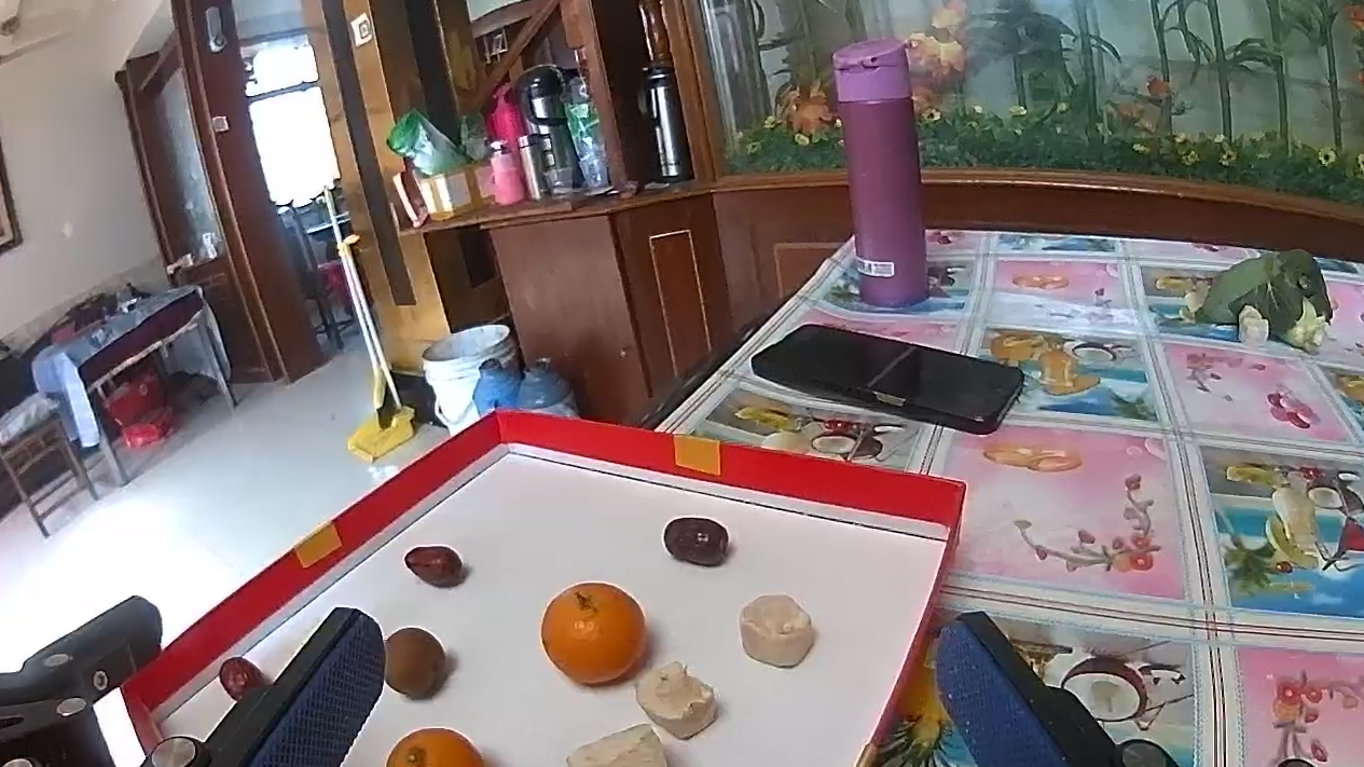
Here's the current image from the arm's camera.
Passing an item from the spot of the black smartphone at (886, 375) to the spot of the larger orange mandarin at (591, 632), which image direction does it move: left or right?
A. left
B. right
A.
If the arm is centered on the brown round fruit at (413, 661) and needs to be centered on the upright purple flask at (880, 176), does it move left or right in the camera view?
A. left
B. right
B.
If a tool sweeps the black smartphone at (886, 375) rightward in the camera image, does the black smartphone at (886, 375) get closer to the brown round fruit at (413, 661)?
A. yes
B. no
B.
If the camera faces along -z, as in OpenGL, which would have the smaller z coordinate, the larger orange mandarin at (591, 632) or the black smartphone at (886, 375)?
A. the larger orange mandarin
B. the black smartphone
B.
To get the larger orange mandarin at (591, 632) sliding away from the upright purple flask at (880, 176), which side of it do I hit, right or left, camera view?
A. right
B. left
A.
